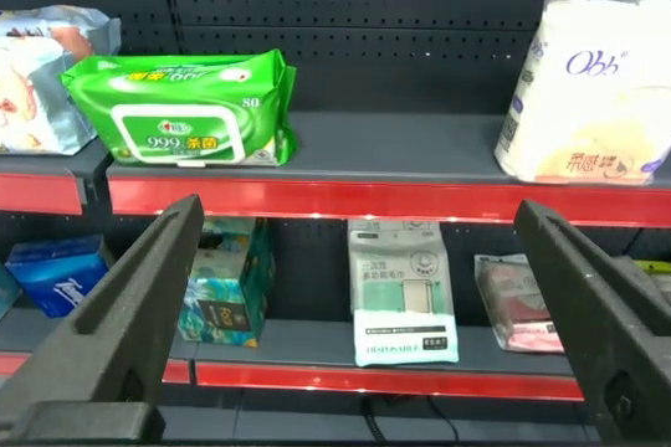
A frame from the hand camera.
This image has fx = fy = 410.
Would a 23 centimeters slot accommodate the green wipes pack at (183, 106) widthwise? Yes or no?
yes

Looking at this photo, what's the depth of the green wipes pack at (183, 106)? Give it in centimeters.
The camera is 36.3 centimeters from the green wipes pack at (183, 106).

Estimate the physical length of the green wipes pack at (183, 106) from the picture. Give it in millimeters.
Best guess, 184 millimeters.

